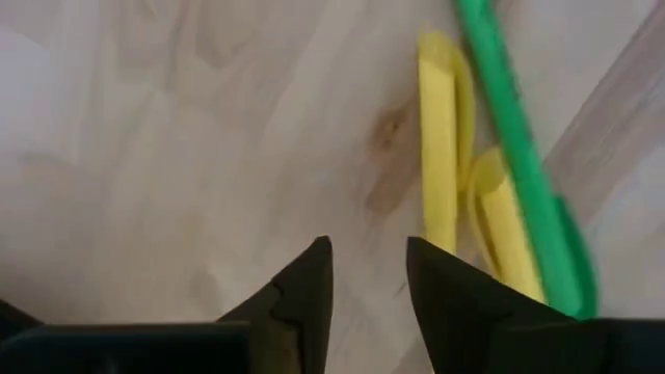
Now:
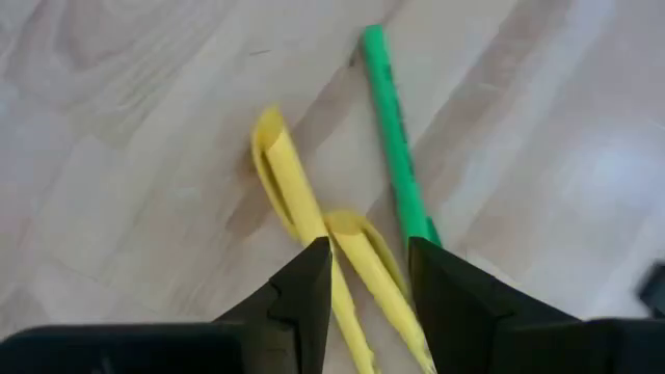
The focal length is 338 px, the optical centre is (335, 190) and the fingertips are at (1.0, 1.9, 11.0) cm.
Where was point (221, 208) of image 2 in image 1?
[359, 186]
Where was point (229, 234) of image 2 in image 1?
[369, 212]
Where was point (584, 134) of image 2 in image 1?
out of view
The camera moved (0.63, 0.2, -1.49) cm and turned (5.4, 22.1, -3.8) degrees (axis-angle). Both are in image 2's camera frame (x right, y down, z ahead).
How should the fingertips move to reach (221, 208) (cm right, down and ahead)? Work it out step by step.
Match in image 1: (359, 186)
Lens distortion: small
Without the rotation = (359, 186) rotated by (-5.4, -22.1, 3.8) degrees = (224, 216)
Shift in y = 216 - 208 = 8 px, too small to triangulate
Estimated depth ≈ 14.2 cm
Right of the camera = (x - centre x) * depth / focal length = (221 - 335) * 14.2 / 338 = -4.8 cm
Down from the camera = (y - centre y) * depth / focal length = (208 - 190) * 14.2 / 338 = 0.8 cm
From the fingertips = (right, down, depth) - fingertips = (-4.8, 0.8, 14.2) - (1.0, 1.9, 11.0) = (-5.8, -1.1, 3.2) cm
Is that point where the fingertips would close? no
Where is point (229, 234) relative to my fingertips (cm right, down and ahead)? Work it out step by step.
Match in image 1: (369, 212)
Lens distortion: small
Without the rotation = (369, 212) rotated by (-5.4, -22.1, 3.8) degrees = (233, 244)
Shift in y = 244 - 234 = 10 px
Pixels from centre = 244 - 190 = 54 px
Depth = (focal length * move down - pixels from centre * move ahead) / shift = (338 * 0.2 - 54 * (-1.49)) / 10 = (67.6 - (-80.46)) / 10 = 148.06 / 10 = 14.8 cm
Right of the camera = (x - centre x) * depth / focal length = (229 - 335) * 14.8 / 338 = -4.6 cm
Down from the camera = (y - centre y) * depth / focal length = (234 - 190) * 14.8 / 338 = 1.9 cm
From the fingertips = (right, down, depth) - fingertips = (-4.6, 1.9, 14.8) - (1.0, 1.9, 11.0) = (-5.6, 0.0, 3.8) cm
Is that point where the fingertips would close? no
